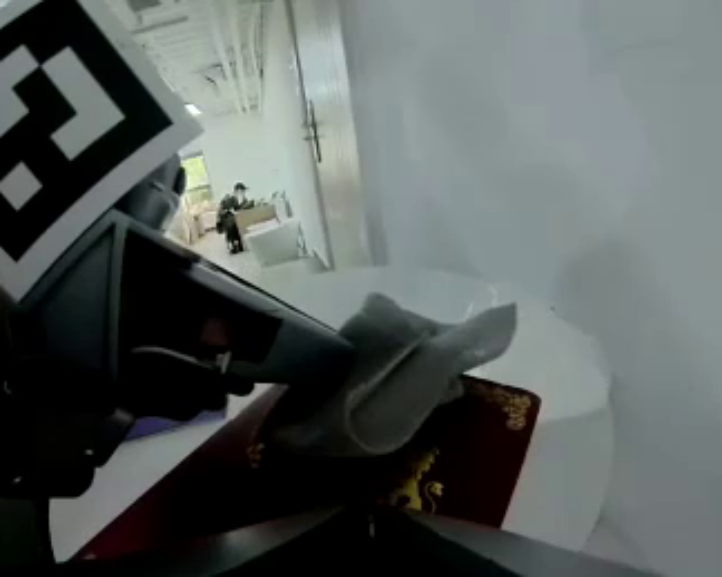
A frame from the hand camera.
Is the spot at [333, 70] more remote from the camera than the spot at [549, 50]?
yep

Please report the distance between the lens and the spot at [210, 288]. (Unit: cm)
10.3 centimeters

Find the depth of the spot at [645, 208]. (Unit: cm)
26.0 centimeters

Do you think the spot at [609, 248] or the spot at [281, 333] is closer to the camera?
the spot at [281, 333]

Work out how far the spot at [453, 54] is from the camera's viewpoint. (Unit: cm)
48.8 centimeters

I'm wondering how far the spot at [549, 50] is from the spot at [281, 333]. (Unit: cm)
42.1 centimeters

